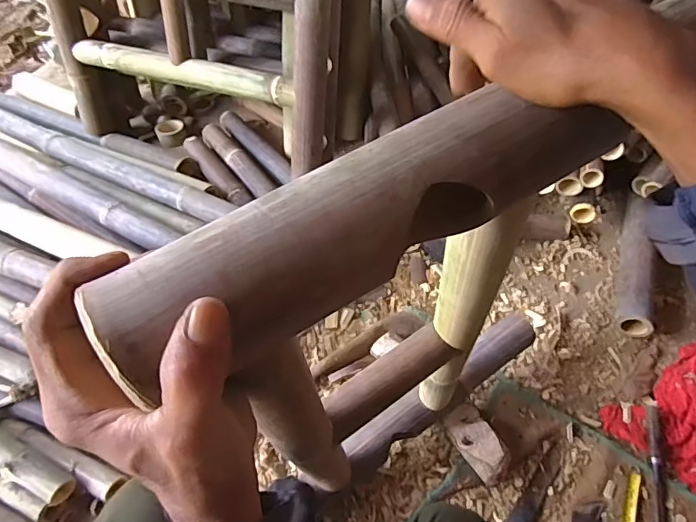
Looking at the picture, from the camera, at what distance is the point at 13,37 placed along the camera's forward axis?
2.114m

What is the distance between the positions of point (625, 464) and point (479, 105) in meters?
0.863

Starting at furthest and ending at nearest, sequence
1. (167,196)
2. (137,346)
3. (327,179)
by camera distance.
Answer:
(167,196) > (327,179) > (137,346)

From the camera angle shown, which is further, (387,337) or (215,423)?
(387,337)

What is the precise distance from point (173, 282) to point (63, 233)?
105.4cm

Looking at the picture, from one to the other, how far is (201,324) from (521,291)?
3.332 feet

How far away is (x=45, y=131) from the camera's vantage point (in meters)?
1.350

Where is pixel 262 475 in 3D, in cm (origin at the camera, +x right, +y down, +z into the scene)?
(-14.9, 37.7, 89.9)

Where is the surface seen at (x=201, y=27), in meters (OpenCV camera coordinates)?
(-0.373, -0.600, 1.340)

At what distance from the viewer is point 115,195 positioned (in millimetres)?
1233

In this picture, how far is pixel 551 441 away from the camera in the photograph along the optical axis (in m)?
0.914

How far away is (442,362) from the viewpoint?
60.9 centimetres

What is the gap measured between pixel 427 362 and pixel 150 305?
0.430 meters

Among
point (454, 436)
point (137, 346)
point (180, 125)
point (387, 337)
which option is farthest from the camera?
point (180, 125)

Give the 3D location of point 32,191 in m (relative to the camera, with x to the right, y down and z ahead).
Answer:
(-0.778, -0.170, 1.308)

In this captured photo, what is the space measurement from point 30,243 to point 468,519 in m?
1.043

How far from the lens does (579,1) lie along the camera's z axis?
0.851ft

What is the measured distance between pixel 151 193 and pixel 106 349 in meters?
1.064

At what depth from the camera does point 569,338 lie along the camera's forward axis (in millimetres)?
1049

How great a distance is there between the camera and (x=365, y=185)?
10.11 inches

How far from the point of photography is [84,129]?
1.382m

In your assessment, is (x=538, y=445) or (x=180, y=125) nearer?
(x=538, y=445)

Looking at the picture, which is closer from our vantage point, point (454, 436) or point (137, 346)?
point (137, 346)
